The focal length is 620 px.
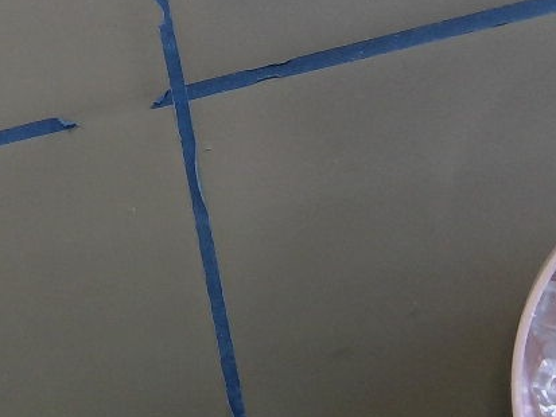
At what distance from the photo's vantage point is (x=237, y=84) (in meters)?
0.374

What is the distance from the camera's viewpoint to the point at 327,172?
36.7 centimetres

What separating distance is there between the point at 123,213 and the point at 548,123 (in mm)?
257

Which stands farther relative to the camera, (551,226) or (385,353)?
(385,353)

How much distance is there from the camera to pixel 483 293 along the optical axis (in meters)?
0.354

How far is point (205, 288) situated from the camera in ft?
1.281

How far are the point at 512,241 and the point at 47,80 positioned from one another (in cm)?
30.3

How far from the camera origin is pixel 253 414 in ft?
1.280

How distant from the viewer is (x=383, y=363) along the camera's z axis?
0.370 meters

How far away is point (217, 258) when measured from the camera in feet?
1.269

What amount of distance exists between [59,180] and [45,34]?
9.8cm

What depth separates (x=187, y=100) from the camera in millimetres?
382

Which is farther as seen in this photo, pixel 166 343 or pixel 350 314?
pixel 166 343

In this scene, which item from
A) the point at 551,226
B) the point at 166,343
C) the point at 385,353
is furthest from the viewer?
the point at 166,343

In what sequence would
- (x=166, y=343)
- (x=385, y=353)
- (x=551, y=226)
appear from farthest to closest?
1. (x=166, y=343)
2. (x=385, y=353)
3. (x=551, y=226)

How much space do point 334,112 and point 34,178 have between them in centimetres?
20.5

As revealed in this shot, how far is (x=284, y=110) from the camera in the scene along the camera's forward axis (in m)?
0.370

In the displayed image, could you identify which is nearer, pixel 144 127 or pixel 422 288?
pixel 422 288

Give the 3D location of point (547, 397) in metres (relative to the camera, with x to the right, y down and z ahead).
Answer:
(0.125, 0.088, 0.301)

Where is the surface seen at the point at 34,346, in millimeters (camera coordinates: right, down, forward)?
(-164, 93, 421)

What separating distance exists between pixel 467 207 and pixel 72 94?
0.840 feet

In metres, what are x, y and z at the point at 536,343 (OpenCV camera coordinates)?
(0.120, 0.063, 0.299)

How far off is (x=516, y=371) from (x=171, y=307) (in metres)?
0.213
